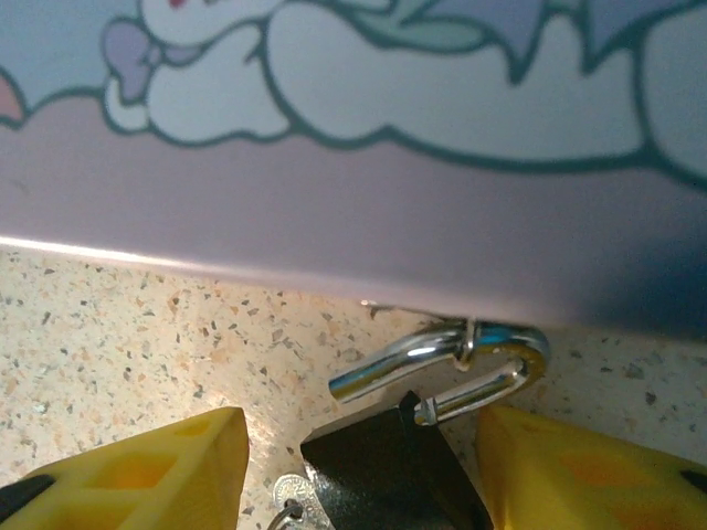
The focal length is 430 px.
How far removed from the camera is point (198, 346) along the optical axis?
0.381ft

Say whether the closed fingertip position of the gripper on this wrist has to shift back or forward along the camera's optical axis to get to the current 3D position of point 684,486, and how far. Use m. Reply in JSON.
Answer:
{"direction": "back", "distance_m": 0.033}

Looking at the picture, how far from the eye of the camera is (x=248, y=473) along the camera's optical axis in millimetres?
109

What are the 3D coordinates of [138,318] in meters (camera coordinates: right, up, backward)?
(-0.062, -0.014, -0.122)

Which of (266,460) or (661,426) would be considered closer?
(661,426)

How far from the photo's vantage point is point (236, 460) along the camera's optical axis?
3.45 inches

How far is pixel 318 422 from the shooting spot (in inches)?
4.13

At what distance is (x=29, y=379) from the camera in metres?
0.132

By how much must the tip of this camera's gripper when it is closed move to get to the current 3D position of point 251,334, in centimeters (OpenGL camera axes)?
(-2.8, 1.8, -1.9)

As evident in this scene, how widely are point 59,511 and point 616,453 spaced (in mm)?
84

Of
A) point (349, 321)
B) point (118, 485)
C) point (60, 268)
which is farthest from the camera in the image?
point (60, 268)

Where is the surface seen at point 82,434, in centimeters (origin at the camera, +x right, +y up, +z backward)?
(-7.9, -4.8, -12.4)

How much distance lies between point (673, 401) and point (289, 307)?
85mm

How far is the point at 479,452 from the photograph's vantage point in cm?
9.1

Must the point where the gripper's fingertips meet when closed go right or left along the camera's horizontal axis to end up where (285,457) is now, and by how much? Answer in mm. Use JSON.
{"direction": "left", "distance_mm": 19}

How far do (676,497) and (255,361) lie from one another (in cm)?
8.7

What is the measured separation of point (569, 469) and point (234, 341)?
81mm

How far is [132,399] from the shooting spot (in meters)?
0.120

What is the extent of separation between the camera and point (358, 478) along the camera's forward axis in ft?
0.287

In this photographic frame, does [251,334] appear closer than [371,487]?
No

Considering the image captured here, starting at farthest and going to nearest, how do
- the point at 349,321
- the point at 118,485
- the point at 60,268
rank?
the point at 60,268
the point at 349,321
the point at 118,485

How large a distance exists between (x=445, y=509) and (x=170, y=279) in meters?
0.090

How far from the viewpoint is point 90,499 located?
5.9cm

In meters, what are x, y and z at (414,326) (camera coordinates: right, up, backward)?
(0.014, -0.013, -0.101)

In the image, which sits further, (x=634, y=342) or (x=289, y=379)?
(x=289, y=379)

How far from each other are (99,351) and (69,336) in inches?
0.51

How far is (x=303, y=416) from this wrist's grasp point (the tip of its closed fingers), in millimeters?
19
